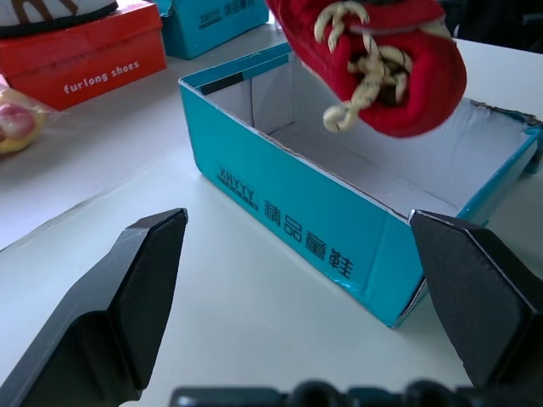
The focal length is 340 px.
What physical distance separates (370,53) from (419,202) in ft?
0.453

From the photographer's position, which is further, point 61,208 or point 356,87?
point 61,208

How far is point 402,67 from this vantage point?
0.464 ft

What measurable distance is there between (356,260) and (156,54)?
1.294ft

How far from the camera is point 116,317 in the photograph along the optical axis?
2.35 inches

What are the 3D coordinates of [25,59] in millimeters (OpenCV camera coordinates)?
(-240, -143, 321)

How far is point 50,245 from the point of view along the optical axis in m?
0.232

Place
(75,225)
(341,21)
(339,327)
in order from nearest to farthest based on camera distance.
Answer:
(341,21)
(339,327)
(75,225)

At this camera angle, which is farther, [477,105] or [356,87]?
[477,105]

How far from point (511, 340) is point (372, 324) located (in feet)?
0.445

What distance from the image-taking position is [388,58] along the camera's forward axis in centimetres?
14.1

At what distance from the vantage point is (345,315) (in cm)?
19.3

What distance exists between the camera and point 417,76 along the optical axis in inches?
5.39

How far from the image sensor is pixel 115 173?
0.933 ft

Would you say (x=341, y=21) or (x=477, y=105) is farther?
(x=477, y=105)

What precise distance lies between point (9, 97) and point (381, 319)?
34.6 cm

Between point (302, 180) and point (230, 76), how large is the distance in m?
0.119

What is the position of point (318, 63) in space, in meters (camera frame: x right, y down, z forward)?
(0.023, -0.069, 0.161)

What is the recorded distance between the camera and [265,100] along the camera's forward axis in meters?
0.281

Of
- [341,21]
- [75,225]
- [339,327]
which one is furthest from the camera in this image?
[75,225]

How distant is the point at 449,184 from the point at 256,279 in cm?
15.2

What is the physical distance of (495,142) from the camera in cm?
20.6

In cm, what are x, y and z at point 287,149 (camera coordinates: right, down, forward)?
(0.8, -2.9, 17.5)
